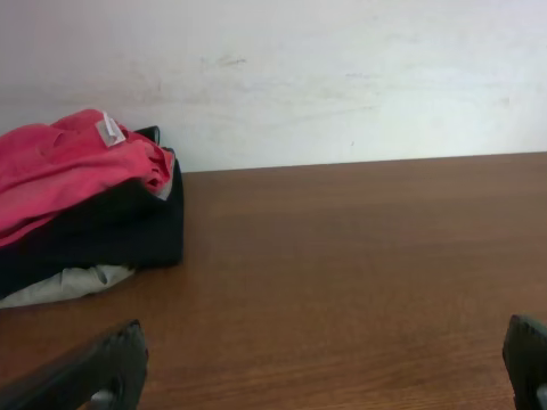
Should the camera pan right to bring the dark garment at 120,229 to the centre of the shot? no
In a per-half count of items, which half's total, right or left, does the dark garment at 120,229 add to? left
